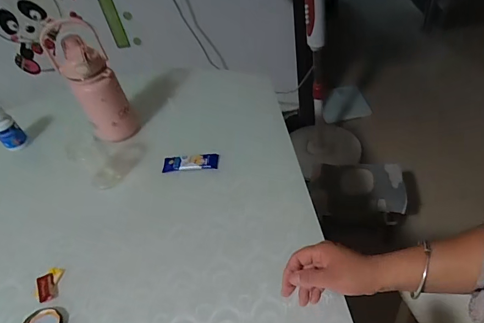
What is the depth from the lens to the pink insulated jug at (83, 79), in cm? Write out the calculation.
Edge pixels: (54, 19), (129, 138)
Real size parallel to the image plane: about 31.2 cm
Apparent size = sqrt((129 - 54)^2 + (138 - 19)^2) = 141 px
Focal length: about 380 px
Depth = focal length * real size / apparent size = 380 * 31.2 / 141 = 84.1 cm
